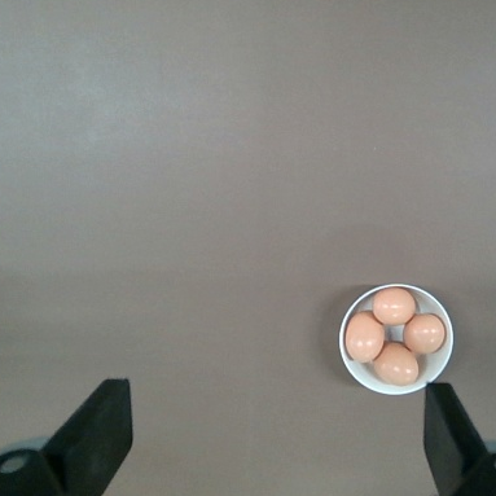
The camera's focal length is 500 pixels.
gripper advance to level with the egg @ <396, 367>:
342 mm
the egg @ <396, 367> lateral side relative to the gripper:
right
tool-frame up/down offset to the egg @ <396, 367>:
down by 144 mm
